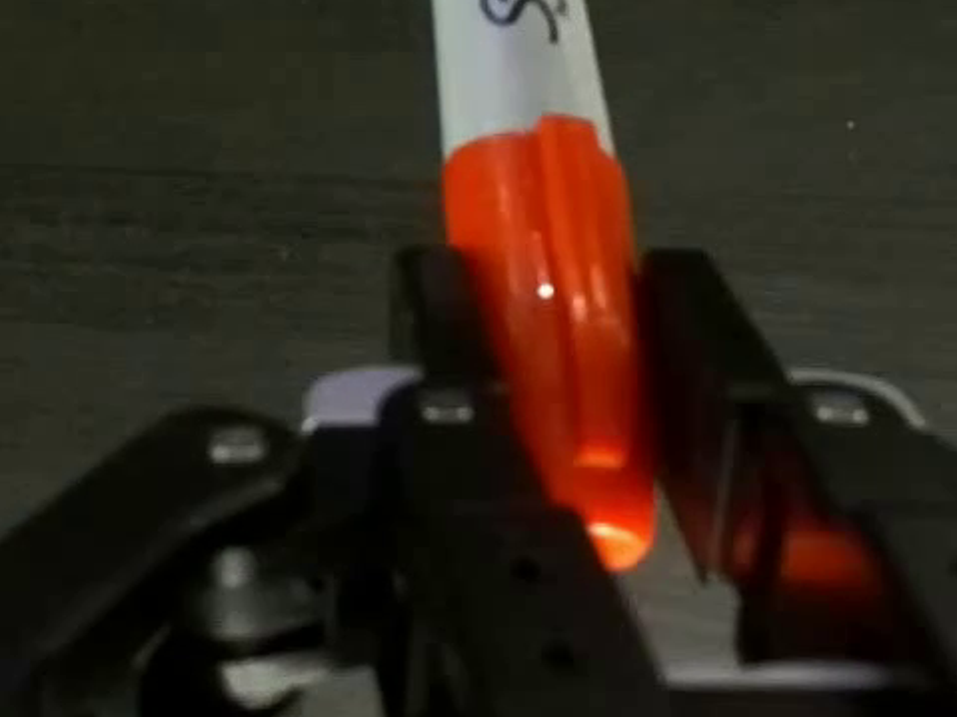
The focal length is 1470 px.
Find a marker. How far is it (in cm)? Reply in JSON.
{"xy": [526, 96], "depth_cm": 17.8}
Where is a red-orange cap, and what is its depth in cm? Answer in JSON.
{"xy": [514, 216], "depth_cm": 16.8}
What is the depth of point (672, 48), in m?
0.260
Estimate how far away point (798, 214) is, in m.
0.261
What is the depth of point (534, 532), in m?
0.102
